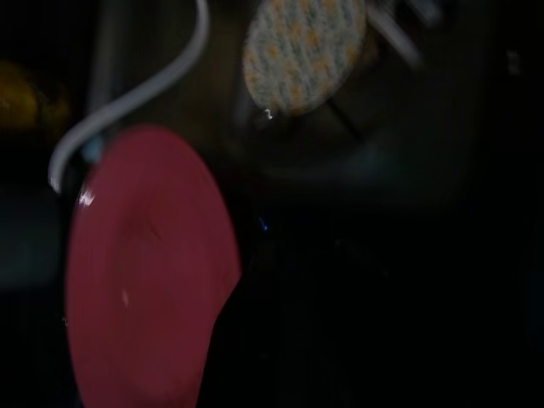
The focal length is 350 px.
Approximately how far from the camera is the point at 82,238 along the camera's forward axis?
0.276m

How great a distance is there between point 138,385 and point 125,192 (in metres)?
0.128

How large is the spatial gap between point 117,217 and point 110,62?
0.223 metres

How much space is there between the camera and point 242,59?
48.3 centimetres

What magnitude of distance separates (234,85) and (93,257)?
0.305m

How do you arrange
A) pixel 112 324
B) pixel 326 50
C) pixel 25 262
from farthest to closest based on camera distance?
1. pixel 326 50
2. pixel 25 262
3. pixel 112 324

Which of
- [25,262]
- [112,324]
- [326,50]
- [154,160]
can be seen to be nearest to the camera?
[154,160]

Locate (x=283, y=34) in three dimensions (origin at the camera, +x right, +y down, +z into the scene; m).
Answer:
(0.012, -0.229, 0.472)

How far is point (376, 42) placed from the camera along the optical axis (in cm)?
39.7

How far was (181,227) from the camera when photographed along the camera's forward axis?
0.649ft

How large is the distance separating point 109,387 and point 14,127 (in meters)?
0.305

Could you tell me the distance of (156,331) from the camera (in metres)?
0.216

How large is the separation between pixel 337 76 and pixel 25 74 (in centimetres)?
35.1

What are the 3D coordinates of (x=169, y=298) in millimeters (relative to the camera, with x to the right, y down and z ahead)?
(-64, 59, 211)

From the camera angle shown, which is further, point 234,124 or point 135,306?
point 234,124

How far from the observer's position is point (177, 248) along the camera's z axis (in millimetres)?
202

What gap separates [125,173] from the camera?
0.786 ft

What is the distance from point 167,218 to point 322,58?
1.066ft

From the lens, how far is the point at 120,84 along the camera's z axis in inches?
15.16

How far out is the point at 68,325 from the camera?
0.274 m

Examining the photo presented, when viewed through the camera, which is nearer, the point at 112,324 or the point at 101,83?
the point at 112,324

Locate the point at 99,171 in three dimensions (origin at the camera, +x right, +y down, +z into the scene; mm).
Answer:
(-132, -23, 258)

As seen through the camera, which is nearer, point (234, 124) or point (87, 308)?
point (87, 308)
